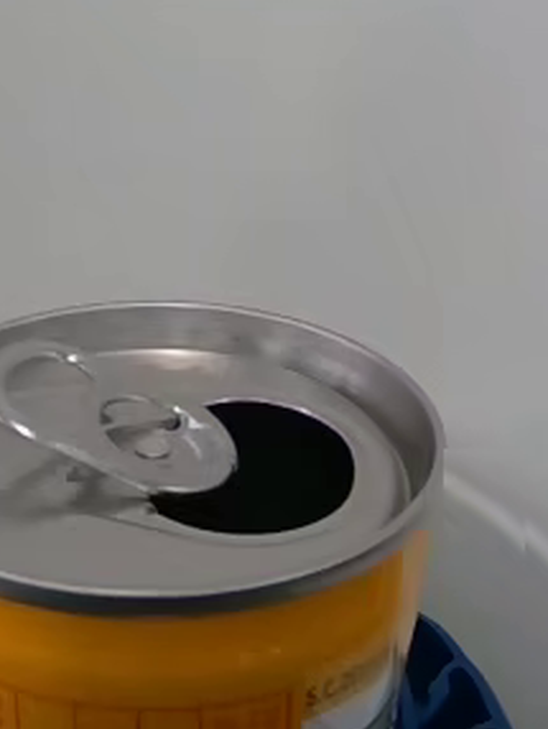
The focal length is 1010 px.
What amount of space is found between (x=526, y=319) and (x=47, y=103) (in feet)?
0.504

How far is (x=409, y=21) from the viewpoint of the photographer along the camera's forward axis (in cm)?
26.0

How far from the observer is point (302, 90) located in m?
0.274

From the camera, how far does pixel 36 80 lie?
0.284 metres

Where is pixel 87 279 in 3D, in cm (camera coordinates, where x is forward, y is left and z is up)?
(31.8, 6.0, 2.8)

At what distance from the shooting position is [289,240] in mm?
299

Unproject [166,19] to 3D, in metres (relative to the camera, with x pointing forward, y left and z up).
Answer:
(0.269, 0.029, 0.095)

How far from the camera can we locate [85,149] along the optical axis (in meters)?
0.293

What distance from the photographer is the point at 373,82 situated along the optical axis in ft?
0.886

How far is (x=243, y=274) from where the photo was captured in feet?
1.010

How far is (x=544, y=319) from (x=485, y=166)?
0.051 m

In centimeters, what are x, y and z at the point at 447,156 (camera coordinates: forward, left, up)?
(27.7, -4.7, 5.7)

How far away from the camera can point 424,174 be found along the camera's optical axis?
0.922ft

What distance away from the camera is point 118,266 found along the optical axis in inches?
12.33
